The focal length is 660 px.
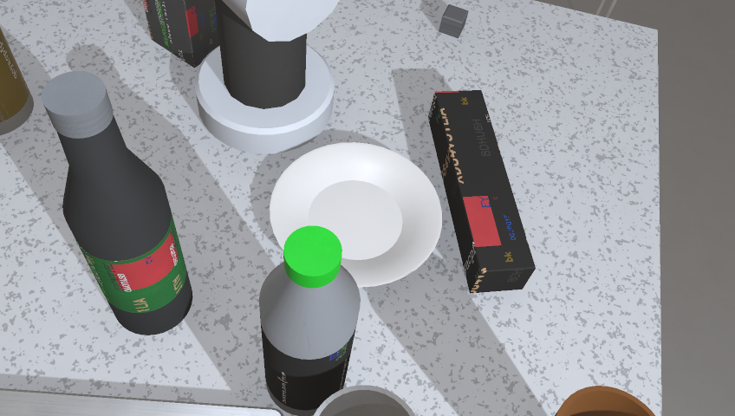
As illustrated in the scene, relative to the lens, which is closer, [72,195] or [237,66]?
[72,195]

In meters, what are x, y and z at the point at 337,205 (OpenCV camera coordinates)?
(-0.026, -0.002, 0.579)

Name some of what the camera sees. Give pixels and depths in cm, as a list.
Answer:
- bottle (117, 210): 37.7 cm
- box (479, 193): 55.8 cm
- block (453, 21): 70.4 cm

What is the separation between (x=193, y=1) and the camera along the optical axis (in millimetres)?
601

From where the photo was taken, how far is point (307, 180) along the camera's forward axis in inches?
22.91

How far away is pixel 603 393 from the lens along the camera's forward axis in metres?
0.406

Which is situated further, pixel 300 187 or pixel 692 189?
pixel 692 189

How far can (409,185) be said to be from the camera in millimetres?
588

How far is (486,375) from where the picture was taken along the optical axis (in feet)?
1.673

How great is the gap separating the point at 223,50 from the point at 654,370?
43.8 cm

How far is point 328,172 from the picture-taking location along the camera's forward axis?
59.1 centimetres

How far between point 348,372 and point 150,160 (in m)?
0.260

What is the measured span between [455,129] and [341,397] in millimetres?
287

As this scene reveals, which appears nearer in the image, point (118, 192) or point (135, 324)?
point (118, 192)

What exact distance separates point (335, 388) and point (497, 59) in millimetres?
412

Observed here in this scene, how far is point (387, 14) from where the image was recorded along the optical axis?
0.731 m

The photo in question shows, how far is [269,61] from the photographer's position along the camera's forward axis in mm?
547

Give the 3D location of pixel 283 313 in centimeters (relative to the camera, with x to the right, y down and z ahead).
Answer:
(-4.6, 5.8, 36.3)
